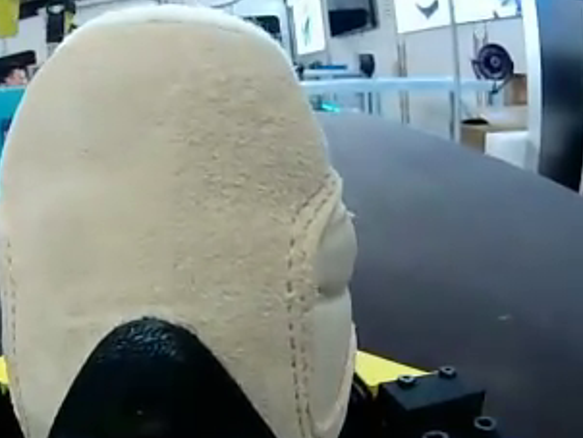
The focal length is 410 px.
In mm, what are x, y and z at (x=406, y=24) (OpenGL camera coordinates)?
(1512, 2293, -4458)

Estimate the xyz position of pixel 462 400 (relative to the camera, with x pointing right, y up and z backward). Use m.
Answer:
(0.040, -0.040, -0.079)

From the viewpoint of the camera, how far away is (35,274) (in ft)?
0.200

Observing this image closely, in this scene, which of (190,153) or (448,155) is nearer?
(190,153)

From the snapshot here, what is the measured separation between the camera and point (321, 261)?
0.074 meters

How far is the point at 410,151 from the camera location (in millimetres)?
546

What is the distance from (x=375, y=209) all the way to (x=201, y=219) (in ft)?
0.957

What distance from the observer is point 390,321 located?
0.632 ft

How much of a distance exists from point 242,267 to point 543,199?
38.1 cm

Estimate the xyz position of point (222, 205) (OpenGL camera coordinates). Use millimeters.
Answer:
(-11, 2, -67)

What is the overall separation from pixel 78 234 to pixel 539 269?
259 millimetres

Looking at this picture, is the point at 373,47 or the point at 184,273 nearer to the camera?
the point at 184,273

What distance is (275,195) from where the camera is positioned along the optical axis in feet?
0.230

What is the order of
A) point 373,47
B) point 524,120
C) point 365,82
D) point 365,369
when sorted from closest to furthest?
point 365,369 → point 524,120 → point 365,82 → point 373,47

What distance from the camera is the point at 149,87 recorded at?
64mm

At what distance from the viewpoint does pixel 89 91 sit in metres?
0.062

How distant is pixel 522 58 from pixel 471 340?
348.7 cm

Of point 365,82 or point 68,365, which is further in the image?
point 365,82

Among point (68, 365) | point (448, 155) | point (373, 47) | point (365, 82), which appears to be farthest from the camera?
point (373, 47)

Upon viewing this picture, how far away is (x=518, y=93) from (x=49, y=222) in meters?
3.200

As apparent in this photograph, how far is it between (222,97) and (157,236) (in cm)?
2.6

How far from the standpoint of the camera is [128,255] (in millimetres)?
63

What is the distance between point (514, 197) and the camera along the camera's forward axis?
35.3cm
